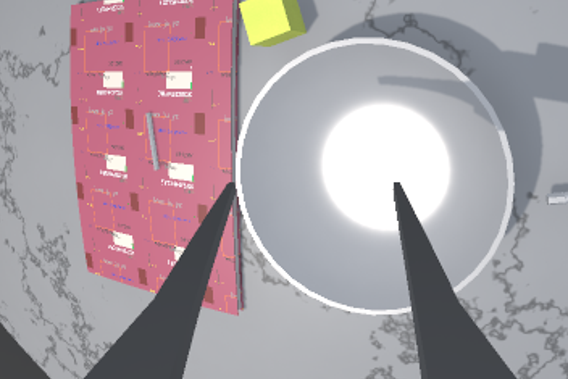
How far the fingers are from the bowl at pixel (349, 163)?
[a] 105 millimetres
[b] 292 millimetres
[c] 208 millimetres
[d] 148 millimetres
[a] 105 millimetres
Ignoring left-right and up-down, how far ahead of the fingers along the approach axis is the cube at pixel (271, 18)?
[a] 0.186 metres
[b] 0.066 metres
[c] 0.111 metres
[c] 0.111 metres
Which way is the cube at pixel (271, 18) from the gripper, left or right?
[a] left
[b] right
[a] left
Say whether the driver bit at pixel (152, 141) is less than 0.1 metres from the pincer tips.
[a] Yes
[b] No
[b] No
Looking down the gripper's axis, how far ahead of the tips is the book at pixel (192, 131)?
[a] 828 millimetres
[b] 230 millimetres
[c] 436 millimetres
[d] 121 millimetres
[d] 121 millimetres
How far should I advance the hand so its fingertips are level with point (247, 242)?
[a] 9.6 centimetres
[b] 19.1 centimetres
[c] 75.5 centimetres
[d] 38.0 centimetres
[a] 9.6 centimetres
